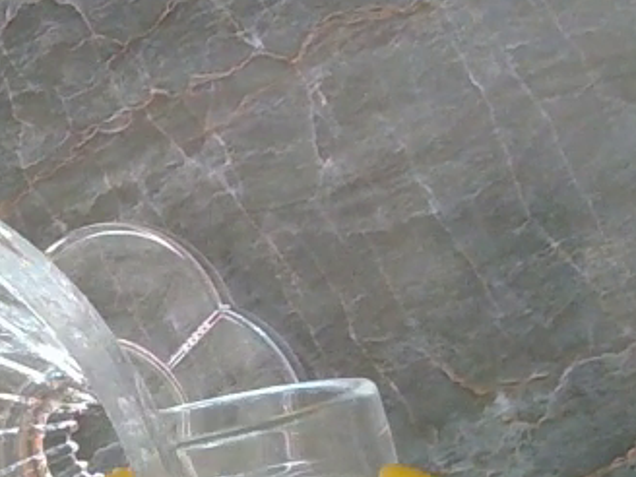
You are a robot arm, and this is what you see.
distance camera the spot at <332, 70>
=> Around 16.0 cm.
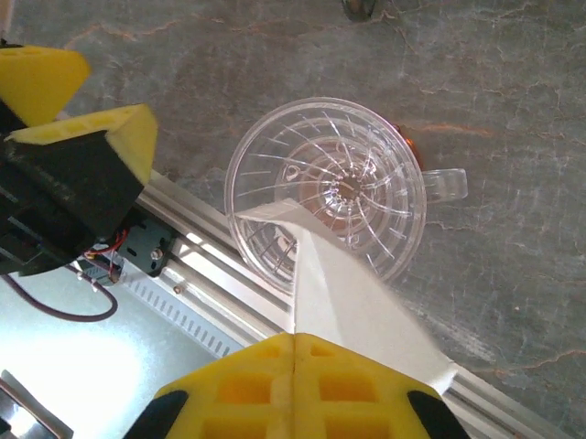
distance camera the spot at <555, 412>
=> Around 31.2 cm.
